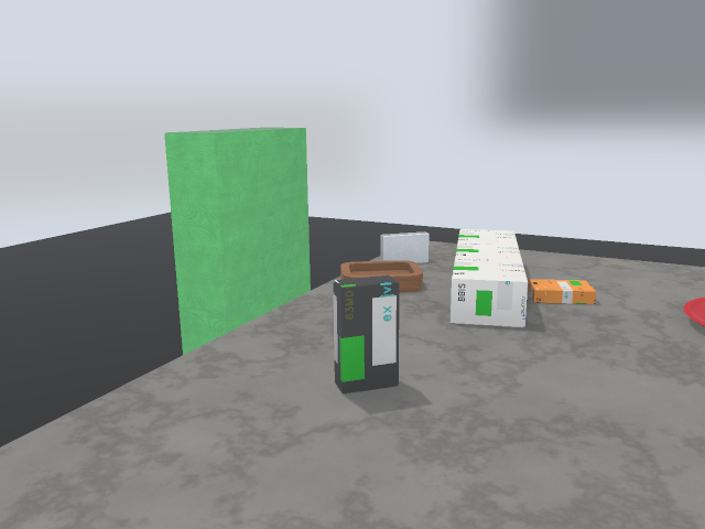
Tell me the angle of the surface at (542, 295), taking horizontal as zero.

Roughly 88 deg

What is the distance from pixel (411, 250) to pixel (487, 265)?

Roughly 17.4cm

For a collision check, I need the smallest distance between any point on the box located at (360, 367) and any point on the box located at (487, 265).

Roughly 11.8cm

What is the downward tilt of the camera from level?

Roughly 14 deg

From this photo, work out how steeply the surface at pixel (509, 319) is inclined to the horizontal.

Roughly 90 deg

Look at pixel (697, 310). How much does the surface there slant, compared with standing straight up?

Roughly 65 deg

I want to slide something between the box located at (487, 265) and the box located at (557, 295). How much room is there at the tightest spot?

Roughly 1.0cm

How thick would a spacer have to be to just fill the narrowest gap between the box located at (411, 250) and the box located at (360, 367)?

Roughly 29.8cm

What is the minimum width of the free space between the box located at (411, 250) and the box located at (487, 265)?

Roughly 3.5cm

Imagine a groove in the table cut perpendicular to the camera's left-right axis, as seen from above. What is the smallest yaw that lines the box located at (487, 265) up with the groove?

Roughly 12 deg

